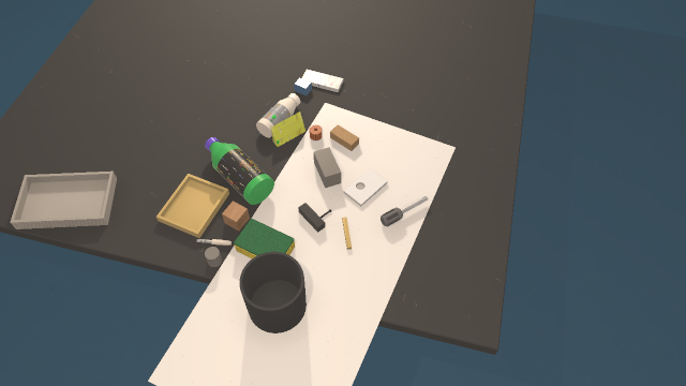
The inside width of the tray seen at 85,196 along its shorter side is 0.103 m.
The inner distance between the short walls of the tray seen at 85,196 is 0.167 m.
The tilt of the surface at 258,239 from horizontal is 0 degrees.
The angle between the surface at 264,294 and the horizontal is 0 degrees.
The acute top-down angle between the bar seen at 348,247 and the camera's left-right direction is 82 degrees.
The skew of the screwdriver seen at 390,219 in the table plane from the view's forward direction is 57 degrees.
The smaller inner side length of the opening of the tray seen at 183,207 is 0.085 m.
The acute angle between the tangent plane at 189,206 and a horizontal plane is 0 degrees.
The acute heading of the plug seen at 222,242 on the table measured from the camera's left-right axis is 5 degrees.
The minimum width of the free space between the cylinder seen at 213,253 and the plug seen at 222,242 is 0.019 m.
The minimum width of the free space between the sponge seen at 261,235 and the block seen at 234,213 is 0.017 m.
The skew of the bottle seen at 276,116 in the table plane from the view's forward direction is 33 degrees.
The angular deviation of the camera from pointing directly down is 34 degrees.
